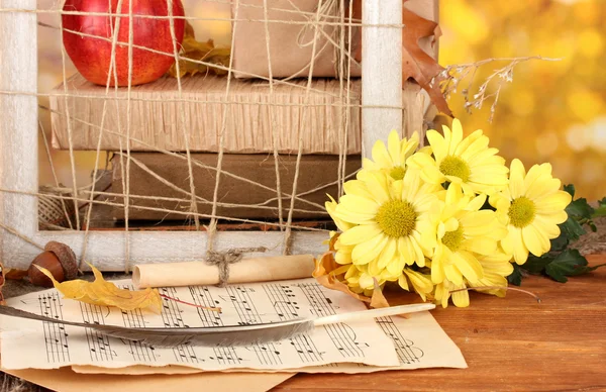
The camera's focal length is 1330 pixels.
Tell me how long the old book seen at (x=217, y=117) is, end to end.
approximately 23.5 cm
Give me the width of the acorn seen at (x=54, y=265), please.
approximately 2.4 cm
Next: overall length of the rolled paper scroll seen at (x=213, y=273).
approximately 10.7 cm
Depth reading at the yellow autumn leaf seen at (x=106, y=293)?
approximately 74.3 cm
